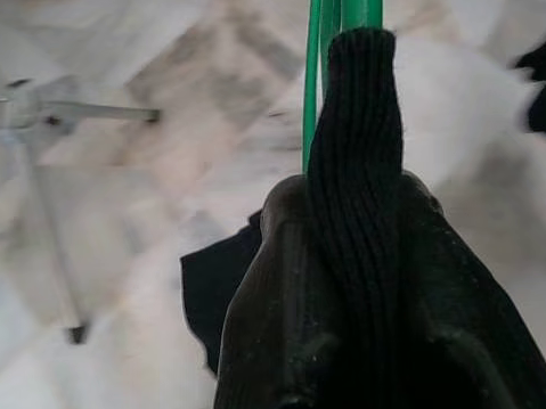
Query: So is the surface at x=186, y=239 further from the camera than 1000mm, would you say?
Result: No
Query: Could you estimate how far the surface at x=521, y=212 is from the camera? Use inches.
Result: 30.9in
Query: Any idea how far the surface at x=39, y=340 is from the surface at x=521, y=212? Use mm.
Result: 833mm
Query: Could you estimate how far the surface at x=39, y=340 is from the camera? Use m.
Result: 0.747m
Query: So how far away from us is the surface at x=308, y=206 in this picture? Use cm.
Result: 6.4cm
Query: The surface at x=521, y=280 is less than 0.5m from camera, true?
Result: No
